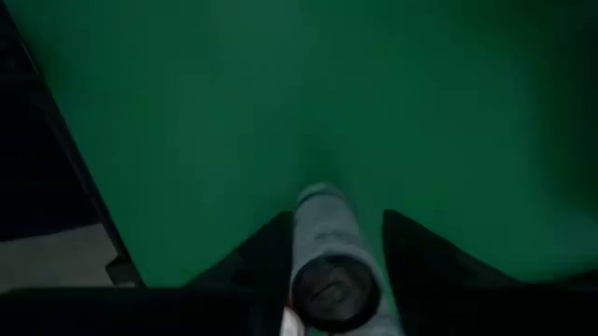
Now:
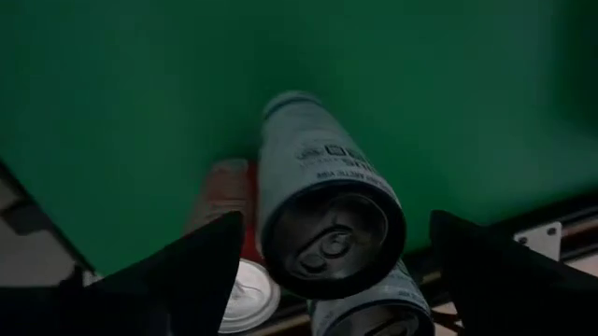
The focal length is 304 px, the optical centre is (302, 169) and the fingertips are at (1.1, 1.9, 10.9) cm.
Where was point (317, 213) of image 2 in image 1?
[326, 269]
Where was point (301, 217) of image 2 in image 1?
[317, 271]
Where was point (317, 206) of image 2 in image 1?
[326, 265]
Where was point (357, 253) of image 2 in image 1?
[351, 301]
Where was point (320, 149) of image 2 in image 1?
[329, 233]
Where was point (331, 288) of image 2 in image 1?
[337, 321]
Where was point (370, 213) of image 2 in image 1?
[358, 275]
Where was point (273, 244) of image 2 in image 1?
[297, 289]
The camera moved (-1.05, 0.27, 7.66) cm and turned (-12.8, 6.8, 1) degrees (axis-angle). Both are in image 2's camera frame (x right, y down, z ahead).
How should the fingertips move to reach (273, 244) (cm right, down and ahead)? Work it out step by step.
Same point in image 1: (297, 289)
Lens distortion: small
With the camera's turn undone = (297, 289) rotated by (12.8, -6.8, -1) degrees = (263, 217)
Parallax in y = 217 - 244 = -27 px
Pixels from centre = 217 - 169 = 48 px
Depth = (focal length × move down - pixels from centre × move ahead) / parallax = (304 × 0.27 - 48 × 7.66) / (-27) = (82.08 - 367.68) / (-27) = -285.6 / (-27) = 10.6 cm
Right of the camera = (x - centre x) × depth / focal length = (273 - 302) × 10.6 / 304 = -1.0 cm
Down from the camera = (y - centre y) × depth / focal length = (244 - 169) × 10.6 / 304 = 2.6 cm
Offset = (right, down, depth) - fingertips = (-1.0, 2.6, 10.6) - (1.1, 1.9, 10.9) = (-2.1, 0.7, -0.3) cm
Between the fingers? maybe
